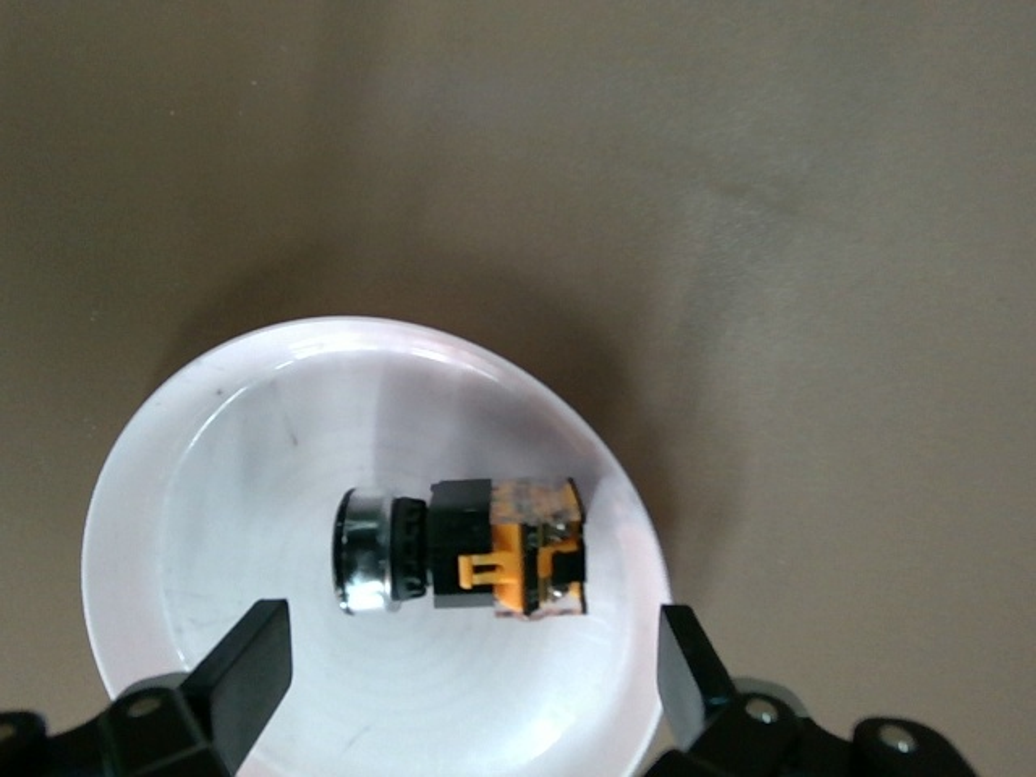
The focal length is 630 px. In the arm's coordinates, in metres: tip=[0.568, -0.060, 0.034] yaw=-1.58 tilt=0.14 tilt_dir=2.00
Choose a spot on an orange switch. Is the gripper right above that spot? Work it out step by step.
Orange switch: pixel (460, 546)
Where the gripper would land: (483, 611)
Gap right in the image: about -0.005 m
Gap up in the image: about 0.019 m
Image right, in the arm's axes = (cos(yaw), sin(yaw)) = (cos(-1.58), sin(-1.58)) = (-0.009, -1.000)
Image up, in the arm's axes = (-sin(yaw), cos(yaw)) = (1.000, -0.009)
Move = gap right * image right + gap up * image up = -0.005 * (-0.009, -1.000) + 0.019 * (1.000, -0.009) = (0.019, 0.005) m
New position = tip + move = (0.568, -0.060) + (0.019, 0.005) = (0.587, -0.055) m
Distance to move = sqrt(0.019^2 + 0.005^2) = 0.01965 m
Lined up (within 0.02 m)? 0.01965 < 0.02, so yes
